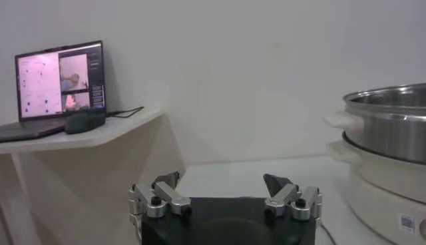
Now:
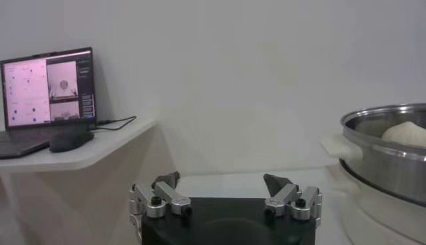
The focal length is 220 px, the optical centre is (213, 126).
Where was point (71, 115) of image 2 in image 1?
[82, 106]
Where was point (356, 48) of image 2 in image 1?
[357, 37]
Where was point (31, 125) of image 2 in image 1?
[43, 116]
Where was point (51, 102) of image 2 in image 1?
[63, 93]
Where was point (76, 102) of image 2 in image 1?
[87, 93]
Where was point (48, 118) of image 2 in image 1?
[60, 109]
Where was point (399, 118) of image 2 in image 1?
[400, 98]
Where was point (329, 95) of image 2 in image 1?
[331, 83]
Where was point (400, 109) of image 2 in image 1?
[400, 90]
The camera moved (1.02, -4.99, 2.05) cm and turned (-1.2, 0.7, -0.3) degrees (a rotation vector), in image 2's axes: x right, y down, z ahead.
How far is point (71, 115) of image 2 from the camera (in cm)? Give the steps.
In image 1: (82, 106)
Lens distortion: small
Without the rotation = (82, 106) rotated by (1.2, -0.7, 0.3) degrees = (78, 100)
Parallax in y = 100 - 115 = -15 px
Pixels from centre = 100 - 126 = -26 px
Depth = (focal length * move down - pixels from centre * move ahead) / parallax = (220 * (-4.99) - (-26) * 2.05) / (-15) = (-1097.8 - (-53.3)) / (-15) = -1044.5 / (-15) = 69.6 cm
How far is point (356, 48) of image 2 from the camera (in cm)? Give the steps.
In image 1: (357, 37)
Lens distortion: small
Without the rotation = (357, 37) rotated by (1.2, -0.7, 0.3) degrees = (355, 33)
Parallax in y = 33 - 48 = -15 px
Pixels from centre = 33 - 126 = -93 px
Depth = (focal length * move down - pixels from centre * move ahead) / parallax = (220 * (-4.99) - (-93) * 2.05) / (-15) = (-1097.8 - (-190.65)) / (-15) = -907.15 / (-15) = 60.5 cm
